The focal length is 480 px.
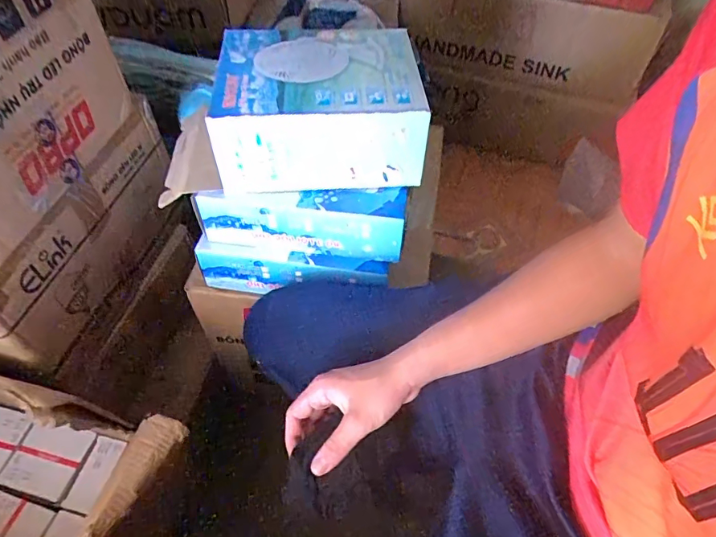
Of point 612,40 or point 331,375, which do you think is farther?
point 612,40

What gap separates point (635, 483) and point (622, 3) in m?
1.375

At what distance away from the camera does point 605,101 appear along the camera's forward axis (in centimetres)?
147.0

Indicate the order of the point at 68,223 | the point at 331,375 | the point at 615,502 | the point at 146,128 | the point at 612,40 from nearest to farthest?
the point at 615,502 < the point at 331,375 < the point at 68,223 < the point at 146,128 < the point at 612,40

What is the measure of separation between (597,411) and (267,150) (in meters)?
0.434

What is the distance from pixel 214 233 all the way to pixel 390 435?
1.157 feet

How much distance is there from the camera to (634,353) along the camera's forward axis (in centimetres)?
37.5

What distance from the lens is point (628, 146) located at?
1.289ft

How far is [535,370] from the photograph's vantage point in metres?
0.486

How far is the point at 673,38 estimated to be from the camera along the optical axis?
4.402 feet

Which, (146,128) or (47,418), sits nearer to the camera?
(47,418)

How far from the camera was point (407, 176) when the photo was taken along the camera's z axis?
24.26 inches

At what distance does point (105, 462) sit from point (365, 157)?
27.46 inches

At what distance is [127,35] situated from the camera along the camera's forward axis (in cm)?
102.2

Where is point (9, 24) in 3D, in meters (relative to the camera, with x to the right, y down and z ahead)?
(-0.356, -0.249, 0.490)

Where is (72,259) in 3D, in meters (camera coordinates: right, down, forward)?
(-0.383, -0.012, 0.646)

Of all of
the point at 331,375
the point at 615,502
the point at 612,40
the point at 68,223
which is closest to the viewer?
the point at 615,502

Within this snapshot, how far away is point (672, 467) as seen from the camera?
30.0cm

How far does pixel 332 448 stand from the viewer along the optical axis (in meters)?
0.460

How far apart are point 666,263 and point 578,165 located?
1232 mm

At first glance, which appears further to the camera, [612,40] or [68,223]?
[612,40]

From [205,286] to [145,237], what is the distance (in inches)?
5.36

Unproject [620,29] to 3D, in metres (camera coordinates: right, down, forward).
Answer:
(0.772, -0.703, 1.412)
